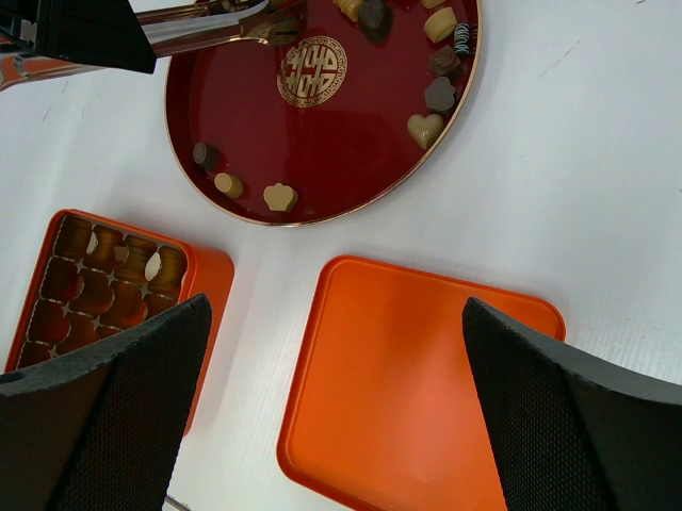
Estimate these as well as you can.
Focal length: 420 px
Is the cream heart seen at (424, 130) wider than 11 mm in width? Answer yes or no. yes
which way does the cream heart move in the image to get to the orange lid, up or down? down
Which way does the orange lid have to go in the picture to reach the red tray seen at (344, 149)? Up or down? up
